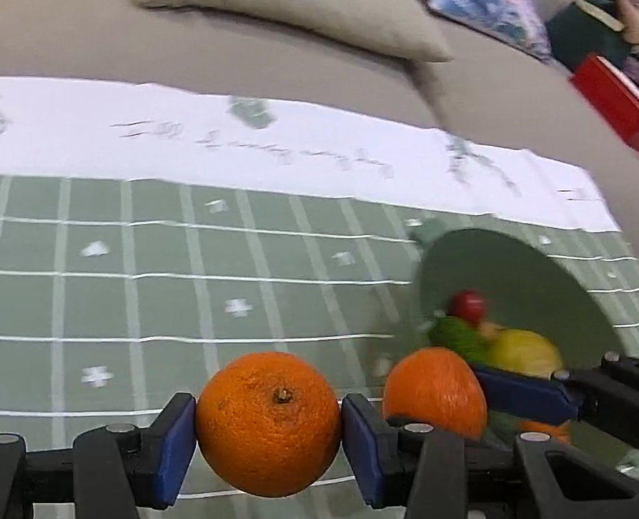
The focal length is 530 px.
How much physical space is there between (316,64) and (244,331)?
0.419m

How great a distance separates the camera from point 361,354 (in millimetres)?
358

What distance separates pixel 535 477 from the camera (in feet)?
0.259

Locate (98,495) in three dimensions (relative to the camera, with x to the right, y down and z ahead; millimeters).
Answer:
(-35, 38, 74)

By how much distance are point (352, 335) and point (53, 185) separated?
9.64 inches

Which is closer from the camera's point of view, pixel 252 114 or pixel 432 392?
pixel 432 392

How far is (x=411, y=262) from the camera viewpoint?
1.467 feet

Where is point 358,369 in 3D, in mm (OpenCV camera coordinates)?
(26, 73, 349)

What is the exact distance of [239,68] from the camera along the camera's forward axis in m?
0.568

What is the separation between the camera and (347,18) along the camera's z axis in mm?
657

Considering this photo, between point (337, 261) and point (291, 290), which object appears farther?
point (337, 261)

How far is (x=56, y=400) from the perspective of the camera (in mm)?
257

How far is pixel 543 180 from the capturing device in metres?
0.669

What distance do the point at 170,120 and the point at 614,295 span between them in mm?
513

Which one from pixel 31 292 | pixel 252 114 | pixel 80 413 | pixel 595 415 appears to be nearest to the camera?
pixel 595 415

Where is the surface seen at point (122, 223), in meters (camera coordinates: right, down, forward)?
(-0.139, -0.026, 0.359)

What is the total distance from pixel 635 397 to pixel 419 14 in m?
0.685

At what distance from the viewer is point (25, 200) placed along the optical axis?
13.38 inches

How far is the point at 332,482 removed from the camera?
11.36 inches

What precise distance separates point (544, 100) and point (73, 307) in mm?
894

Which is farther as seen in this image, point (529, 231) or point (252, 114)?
point (529, 231)

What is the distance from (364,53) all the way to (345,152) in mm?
270

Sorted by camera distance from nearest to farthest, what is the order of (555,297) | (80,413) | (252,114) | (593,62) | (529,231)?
(80,413) < (555,297) < (252,114) < (529,231) < (593,62)
